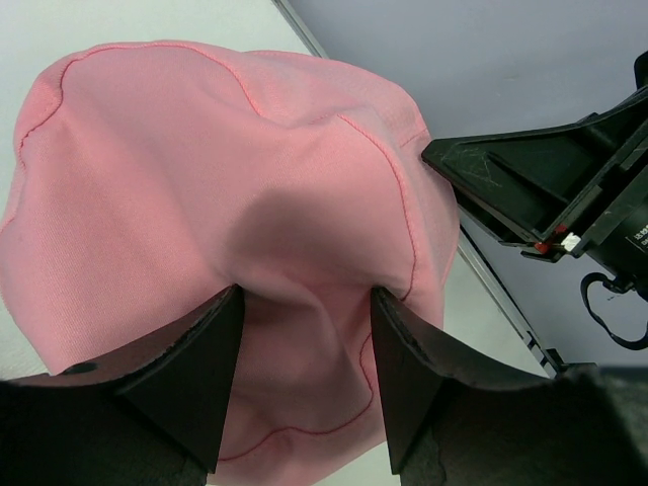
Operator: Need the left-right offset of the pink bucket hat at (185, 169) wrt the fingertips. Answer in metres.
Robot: 0.05 m to the left
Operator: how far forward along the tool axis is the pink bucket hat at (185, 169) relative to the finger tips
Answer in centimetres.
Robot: 4 cm
